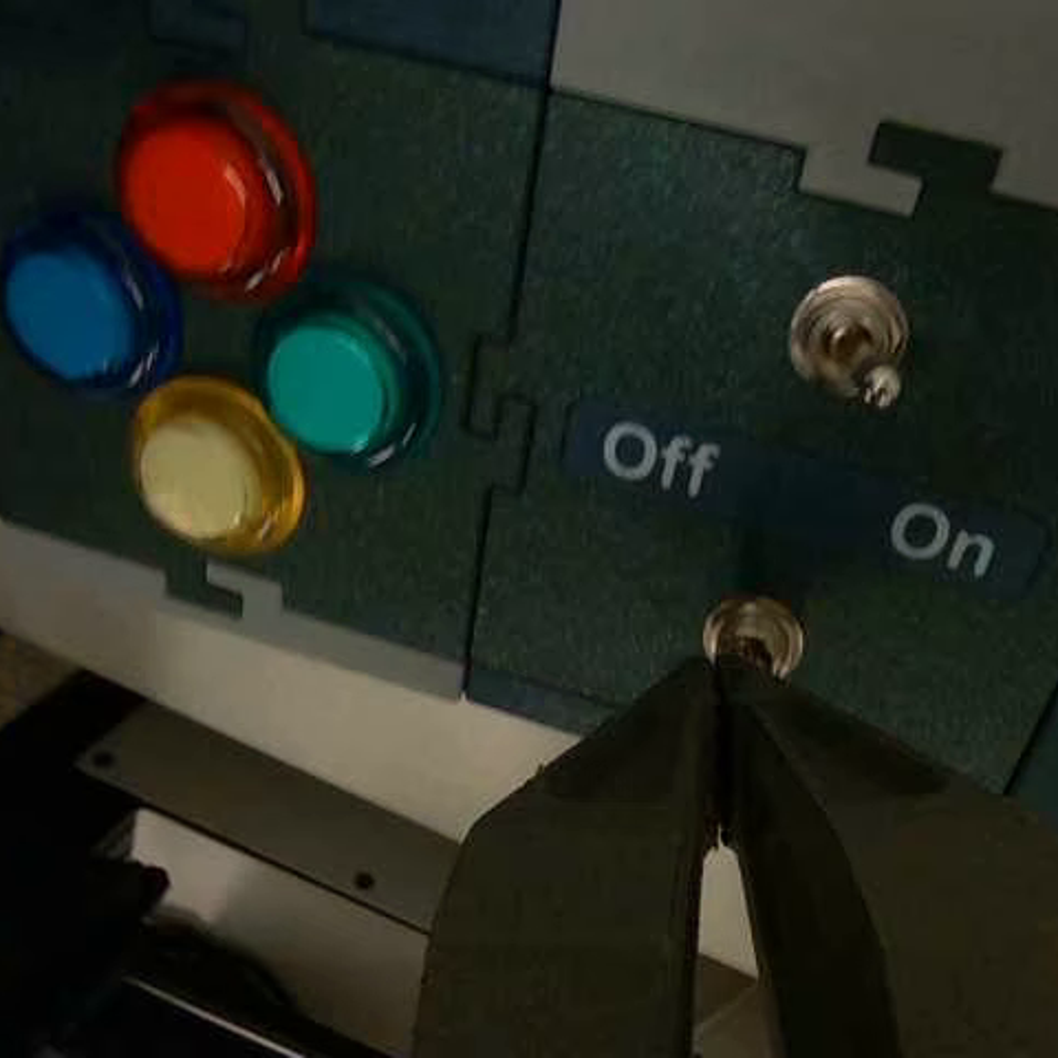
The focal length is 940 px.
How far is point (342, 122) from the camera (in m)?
0.140
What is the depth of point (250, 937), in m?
0.450
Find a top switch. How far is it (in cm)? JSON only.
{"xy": [217, 197], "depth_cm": 14.0}
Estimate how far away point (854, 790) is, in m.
0.090
